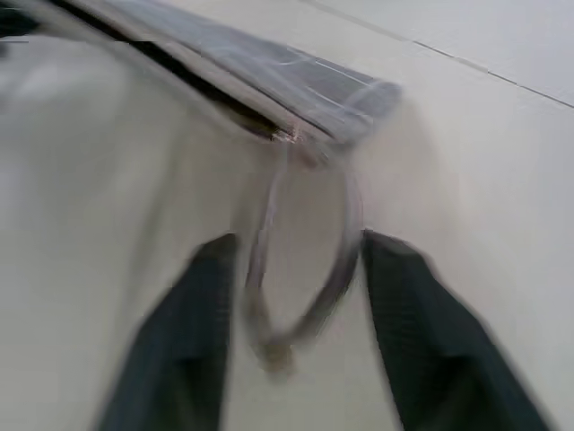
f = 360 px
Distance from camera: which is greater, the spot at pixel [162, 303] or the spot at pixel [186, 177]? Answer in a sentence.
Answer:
The spot at pixel [186, 177] is farther.
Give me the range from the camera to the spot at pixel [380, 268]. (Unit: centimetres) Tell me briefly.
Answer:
Roughly 8.3 cm.
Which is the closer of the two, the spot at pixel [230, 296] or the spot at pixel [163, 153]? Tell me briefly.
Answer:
The spot at pixel [230, 296], it seems.
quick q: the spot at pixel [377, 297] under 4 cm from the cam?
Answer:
no
